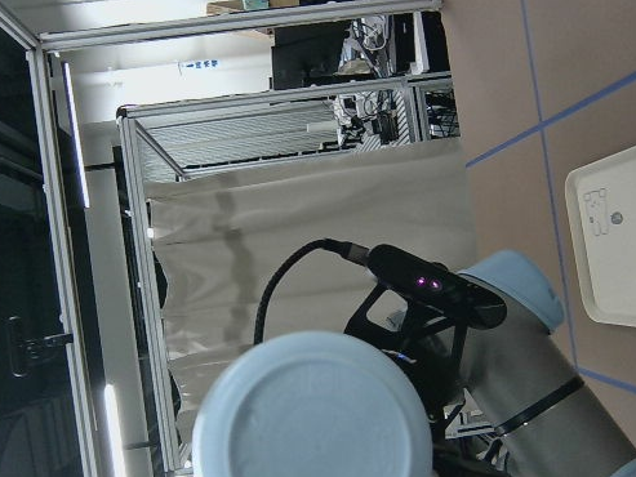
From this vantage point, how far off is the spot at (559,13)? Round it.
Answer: Around 88cm
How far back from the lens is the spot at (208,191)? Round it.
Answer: Around 193cm
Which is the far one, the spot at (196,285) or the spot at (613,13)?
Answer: The spot at (196,285)
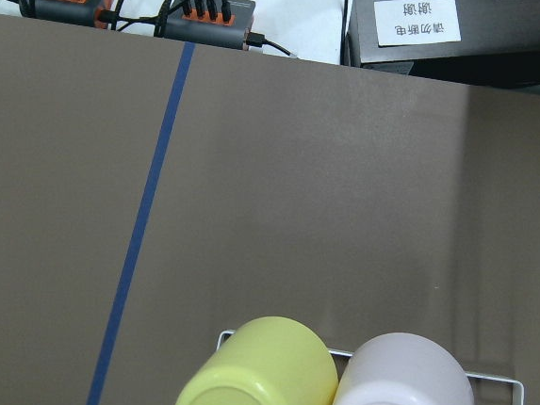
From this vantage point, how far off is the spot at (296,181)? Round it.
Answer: Around 37cm
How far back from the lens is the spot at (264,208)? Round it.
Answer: Around 37cm
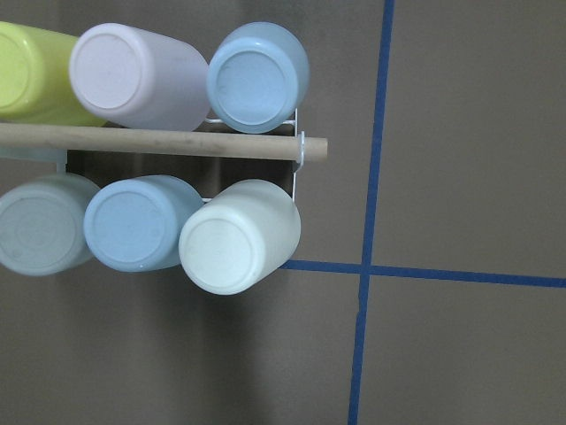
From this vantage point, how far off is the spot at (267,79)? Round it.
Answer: Around 25cm
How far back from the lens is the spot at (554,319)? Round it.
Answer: Around 42cm
